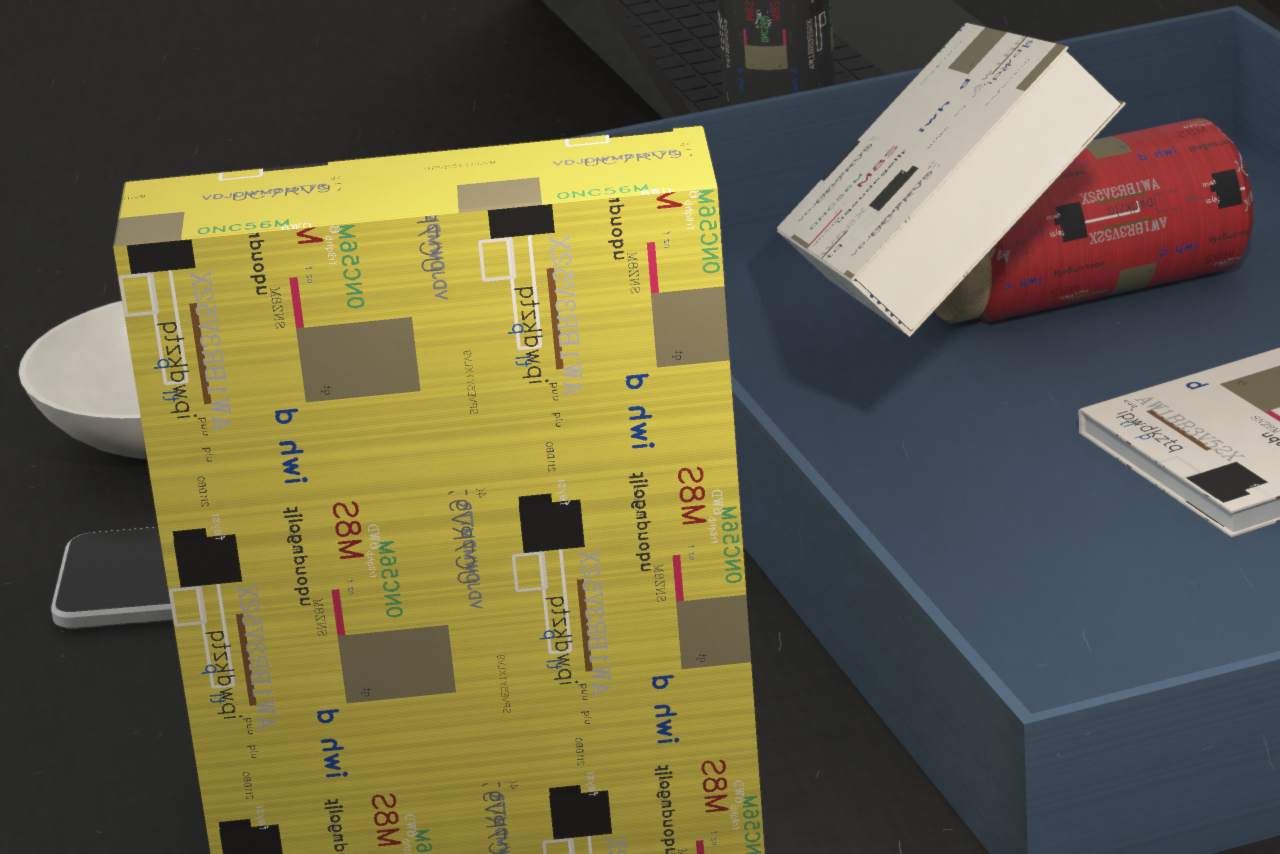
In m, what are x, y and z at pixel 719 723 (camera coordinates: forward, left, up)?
(1.127, -0.027, -0.100)

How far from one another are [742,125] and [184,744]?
0.519 m

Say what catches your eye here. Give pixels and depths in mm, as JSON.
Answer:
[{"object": "jar", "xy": [1118, 224], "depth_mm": 1592}]

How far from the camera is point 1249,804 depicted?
1.212 m

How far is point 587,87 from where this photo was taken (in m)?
1.954

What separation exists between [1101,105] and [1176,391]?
0.159m

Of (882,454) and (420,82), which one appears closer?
(882,454)

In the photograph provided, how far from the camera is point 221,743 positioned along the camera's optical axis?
1.117 metres

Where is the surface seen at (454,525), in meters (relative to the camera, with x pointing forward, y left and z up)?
(1.087, 0.060, -0.032)

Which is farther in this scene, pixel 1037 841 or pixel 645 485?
pixel 1037 841

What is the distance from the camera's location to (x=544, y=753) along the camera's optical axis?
112.8cm

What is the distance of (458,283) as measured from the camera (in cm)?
104.9

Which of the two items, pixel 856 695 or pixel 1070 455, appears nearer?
pixel 856 695

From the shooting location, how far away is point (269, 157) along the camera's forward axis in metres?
1.894

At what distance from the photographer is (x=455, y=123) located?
6.295 ft

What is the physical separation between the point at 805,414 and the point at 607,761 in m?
0.444

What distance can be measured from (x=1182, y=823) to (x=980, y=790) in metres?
0.073

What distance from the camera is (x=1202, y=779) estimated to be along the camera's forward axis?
1200mm
